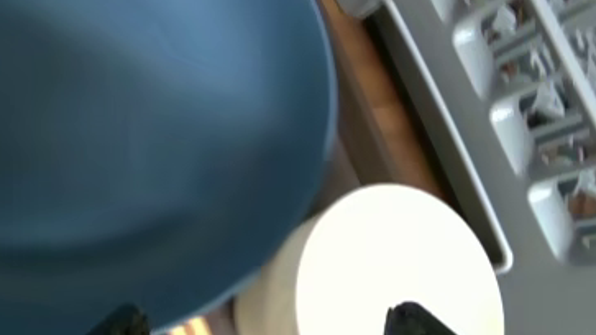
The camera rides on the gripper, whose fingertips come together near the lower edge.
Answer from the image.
The gripper's remaining advance to be level with the light blue bowl at 36,110 is 0.13 m.
To line the gripper up with the light blue bowl at 36,110, it needs to move 0.09 m left.
